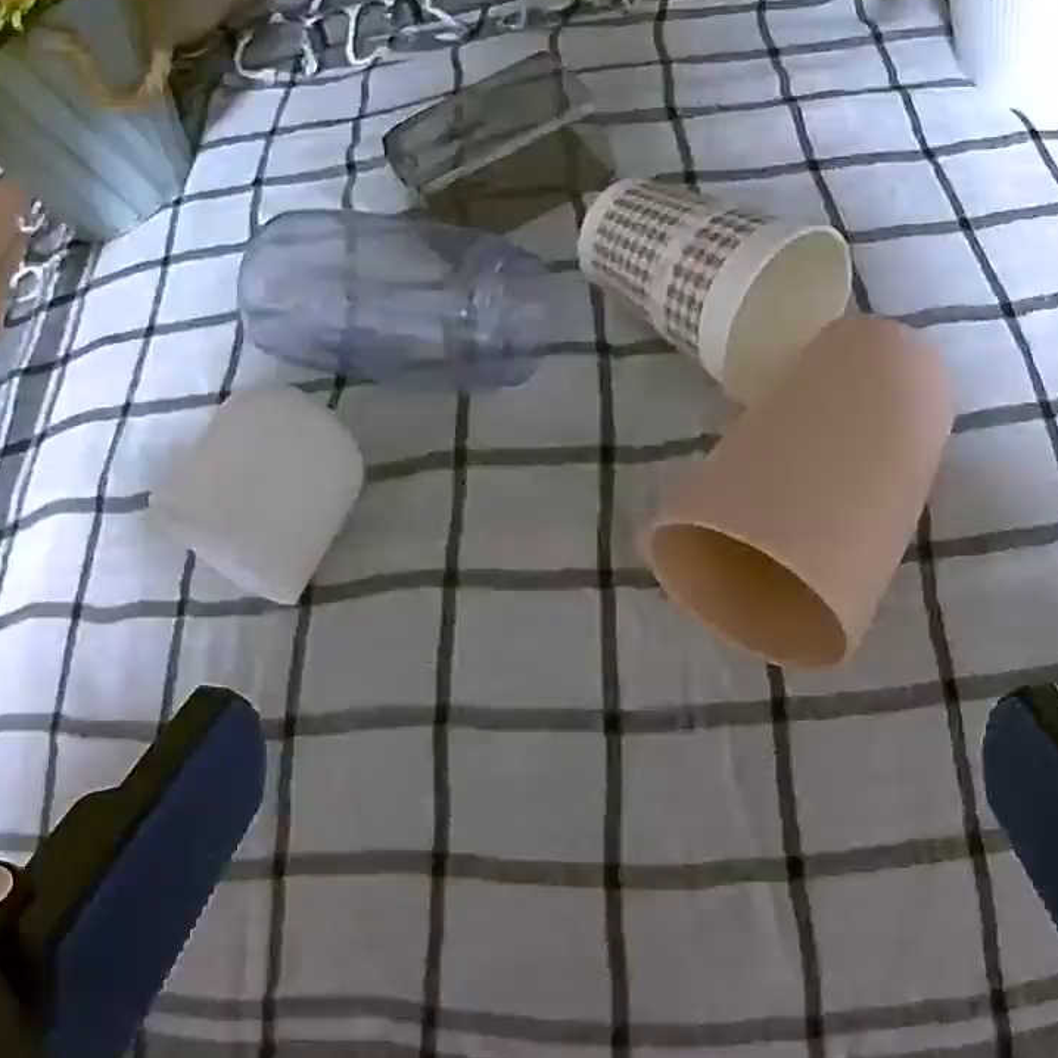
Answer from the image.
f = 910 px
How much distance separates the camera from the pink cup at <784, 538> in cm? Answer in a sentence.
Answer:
The pink cup at <784, 538> sits 24.5 cm from the camera.
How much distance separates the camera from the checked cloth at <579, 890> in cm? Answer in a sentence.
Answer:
The checked cloth at <579, 890> sits 26.5 cm from the camera.
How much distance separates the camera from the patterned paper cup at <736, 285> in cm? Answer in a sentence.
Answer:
The patterned paper cup at <736, 285> sits 30.6 cm from the camera.
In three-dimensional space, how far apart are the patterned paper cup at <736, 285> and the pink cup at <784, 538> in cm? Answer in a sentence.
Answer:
Measured in 3D, the distance from the patterned paper cup at <736, 285> to the pink cup at <784, 538> is 10.0 cm.
